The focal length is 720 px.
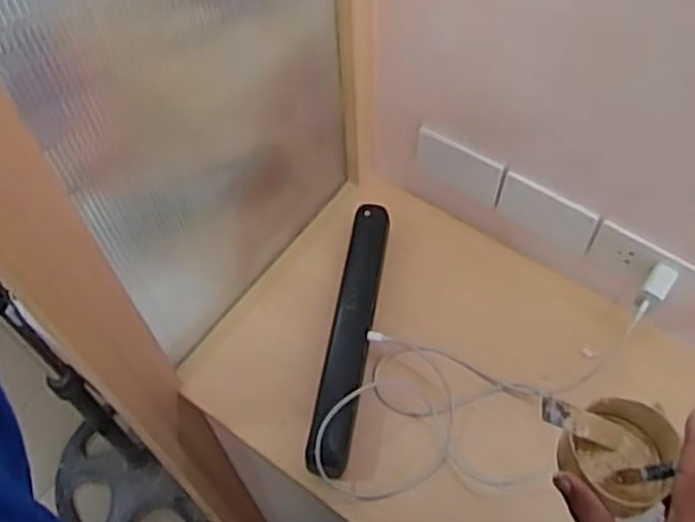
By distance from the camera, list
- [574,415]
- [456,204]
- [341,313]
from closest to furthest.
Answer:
[574,415] → [341,313] → [456,204]

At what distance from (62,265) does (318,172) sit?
470mm

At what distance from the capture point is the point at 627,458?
57.8 centimetres

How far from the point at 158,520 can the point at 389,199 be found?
0.975 metres

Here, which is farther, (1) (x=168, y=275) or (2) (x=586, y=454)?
(1) (x=168, y=275)

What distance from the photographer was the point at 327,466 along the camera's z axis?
0.772 metres

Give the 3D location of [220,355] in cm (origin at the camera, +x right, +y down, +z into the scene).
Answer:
(-15.8, 11.7, 89.8)

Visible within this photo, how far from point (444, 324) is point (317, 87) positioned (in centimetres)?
35.9

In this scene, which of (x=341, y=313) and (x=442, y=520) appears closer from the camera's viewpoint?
(x=442, y=520)

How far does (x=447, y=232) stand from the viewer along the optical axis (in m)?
0.979

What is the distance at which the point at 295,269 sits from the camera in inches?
37.51

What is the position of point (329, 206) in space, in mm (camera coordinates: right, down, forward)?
(-25, -75, 1006)

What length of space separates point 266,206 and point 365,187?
0.500 ft

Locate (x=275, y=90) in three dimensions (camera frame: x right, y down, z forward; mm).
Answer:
(-91, -218, 924)

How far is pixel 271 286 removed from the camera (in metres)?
0.941

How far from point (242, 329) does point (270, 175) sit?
0.202 meters

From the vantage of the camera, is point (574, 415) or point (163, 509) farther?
point (163, 509)

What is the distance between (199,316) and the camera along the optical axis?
91.1cm

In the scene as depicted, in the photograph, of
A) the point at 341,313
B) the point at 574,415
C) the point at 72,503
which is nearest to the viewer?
the point at 574,415

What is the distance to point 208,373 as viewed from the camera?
889mm

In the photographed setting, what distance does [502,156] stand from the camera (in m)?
0.861

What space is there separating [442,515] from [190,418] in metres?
0.359

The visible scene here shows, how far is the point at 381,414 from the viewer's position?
2.777 feet
